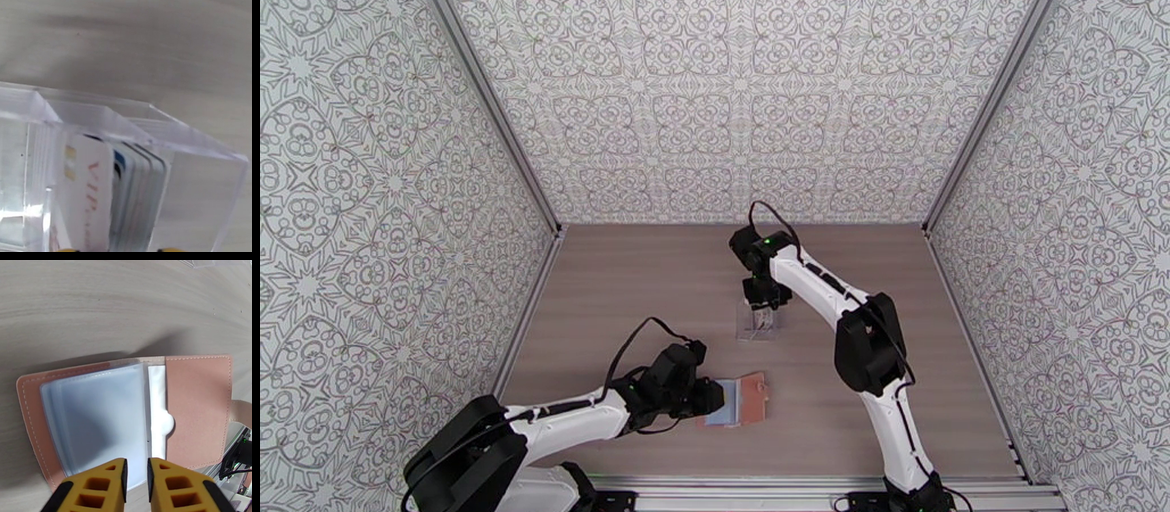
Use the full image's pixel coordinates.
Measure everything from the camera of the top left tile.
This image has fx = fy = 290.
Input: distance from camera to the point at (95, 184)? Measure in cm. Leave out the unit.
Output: 7.8
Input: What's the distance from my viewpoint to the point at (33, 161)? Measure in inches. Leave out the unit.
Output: 5.8
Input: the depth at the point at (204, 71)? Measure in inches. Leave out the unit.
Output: 5.8
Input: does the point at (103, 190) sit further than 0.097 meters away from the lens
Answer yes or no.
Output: No
